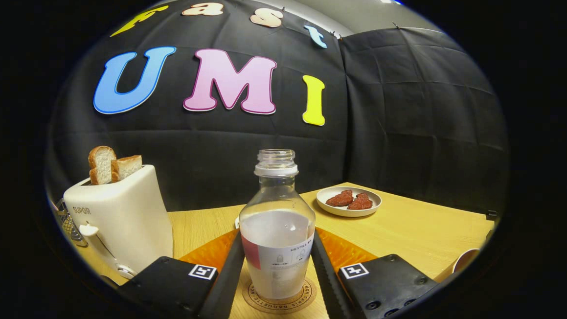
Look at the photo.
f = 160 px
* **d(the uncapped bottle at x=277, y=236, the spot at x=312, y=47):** 1093 millimeters
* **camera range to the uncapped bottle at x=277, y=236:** 98 millimeters
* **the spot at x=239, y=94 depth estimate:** 507 millimeters
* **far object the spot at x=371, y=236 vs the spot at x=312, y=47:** the spot at x=312, y=47
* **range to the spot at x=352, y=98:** 949 millimeters
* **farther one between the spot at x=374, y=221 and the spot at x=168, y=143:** the spot at x=168, y=143
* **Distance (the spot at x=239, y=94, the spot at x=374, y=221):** 605 millimeters
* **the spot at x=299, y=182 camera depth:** 711 millimeters
